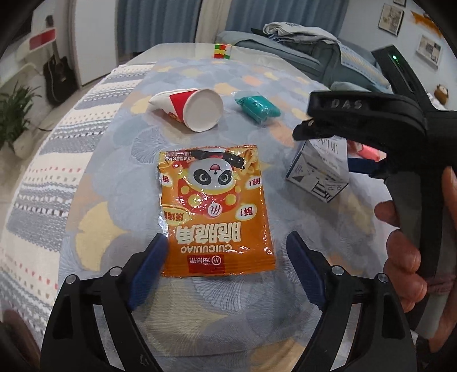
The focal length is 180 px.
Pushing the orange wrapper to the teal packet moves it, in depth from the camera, farther
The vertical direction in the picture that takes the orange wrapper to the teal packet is up.
